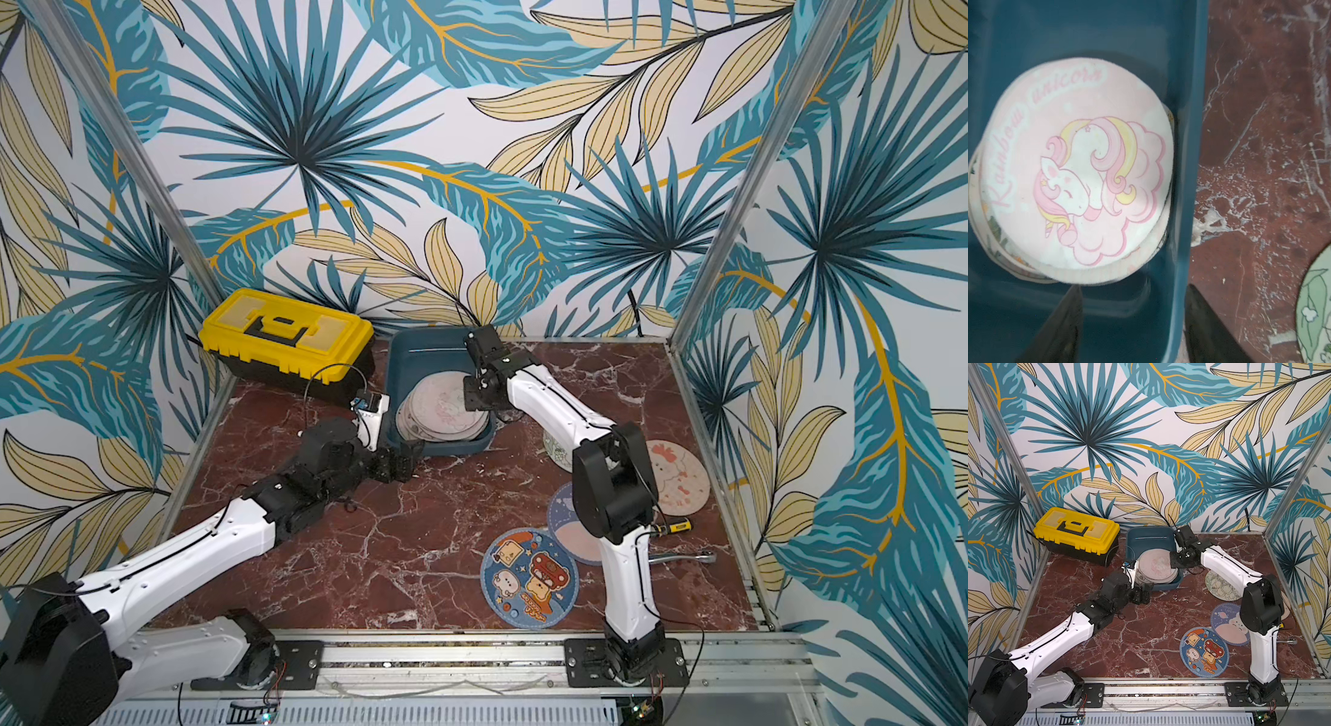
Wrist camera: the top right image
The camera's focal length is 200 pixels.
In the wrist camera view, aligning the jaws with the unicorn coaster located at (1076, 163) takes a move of 5 cm to the left and 2 cm up.
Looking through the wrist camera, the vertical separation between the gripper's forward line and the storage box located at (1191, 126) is 6 cm up.
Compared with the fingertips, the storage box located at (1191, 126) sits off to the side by 4 cm to the right.
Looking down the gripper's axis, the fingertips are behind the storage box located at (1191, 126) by 7 cm.
